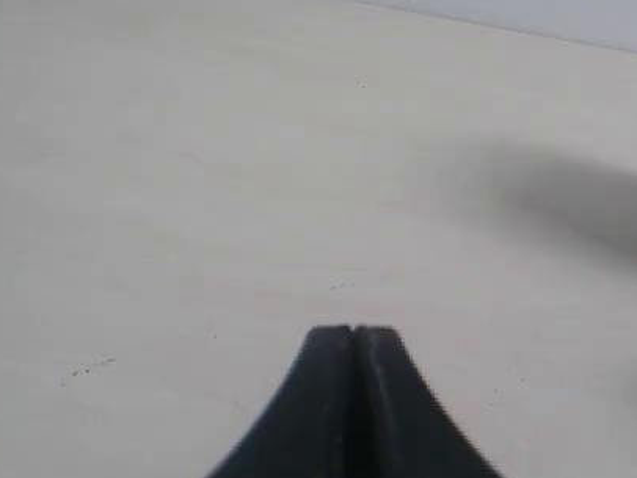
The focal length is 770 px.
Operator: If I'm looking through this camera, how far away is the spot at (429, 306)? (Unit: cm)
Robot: Approx. 38 centimetres.
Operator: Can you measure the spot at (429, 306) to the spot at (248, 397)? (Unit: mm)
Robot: Approx. 103 millimetres.
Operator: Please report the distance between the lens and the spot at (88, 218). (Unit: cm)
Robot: Approx. 40 centimetres.
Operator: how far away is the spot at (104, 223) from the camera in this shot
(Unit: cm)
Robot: Approx. 40 centimetres.
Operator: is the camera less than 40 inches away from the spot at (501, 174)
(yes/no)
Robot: Yes.
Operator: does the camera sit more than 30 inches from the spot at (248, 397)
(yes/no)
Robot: No.
